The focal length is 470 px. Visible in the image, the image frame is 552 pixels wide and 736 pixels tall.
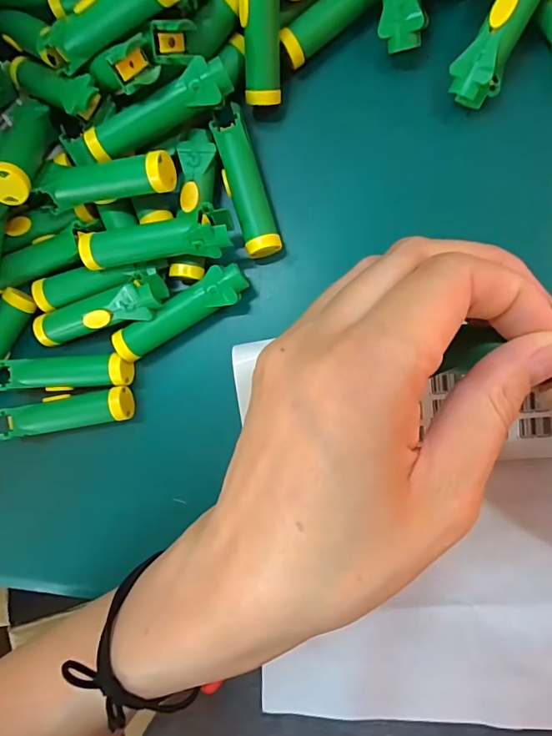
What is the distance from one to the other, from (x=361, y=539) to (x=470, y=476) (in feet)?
0.118

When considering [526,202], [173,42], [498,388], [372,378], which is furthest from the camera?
[526,202]

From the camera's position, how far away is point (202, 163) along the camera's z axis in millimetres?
258

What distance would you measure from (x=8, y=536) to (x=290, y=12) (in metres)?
0.362

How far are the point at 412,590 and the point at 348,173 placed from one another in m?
0.238

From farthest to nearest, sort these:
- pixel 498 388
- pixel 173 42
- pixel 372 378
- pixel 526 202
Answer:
pixel 526 202
pixel 173 42
pixel 498 388
pixel 372 378

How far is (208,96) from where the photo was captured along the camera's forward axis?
238 millimetres

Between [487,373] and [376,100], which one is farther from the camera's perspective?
[376,100]

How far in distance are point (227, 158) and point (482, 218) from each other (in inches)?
5.82

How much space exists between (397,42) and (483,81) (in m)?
0.049

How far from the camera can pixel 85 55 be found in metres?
0.241

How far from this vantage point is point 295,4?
9.66 inches

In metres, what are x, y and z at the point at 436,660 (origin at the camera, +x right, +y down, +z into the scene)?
(0.087, 0.159, 0.256)

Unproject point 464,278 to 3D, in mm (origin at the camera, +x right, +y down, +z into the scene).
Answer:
(49, -23, 124)

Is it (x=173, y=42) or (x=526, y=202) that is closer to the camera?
(x=173, y=42)

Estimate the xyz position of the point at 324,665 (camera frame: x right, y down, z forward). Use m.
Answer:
(0.027, 0.163, 0.259)

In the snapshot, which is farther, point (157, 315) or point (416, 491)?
point (157, 315)

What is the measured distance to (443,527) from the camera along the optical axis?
0.124 metres

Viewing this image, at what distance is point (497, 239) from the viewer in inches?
10.66

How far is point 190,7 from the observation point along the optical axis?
0.239 meters

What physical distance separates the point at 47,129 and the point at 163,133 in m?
0.074

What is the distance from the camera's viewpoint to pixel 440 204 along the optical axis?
274 mm

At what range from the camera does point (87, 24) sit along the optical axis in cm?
23.0
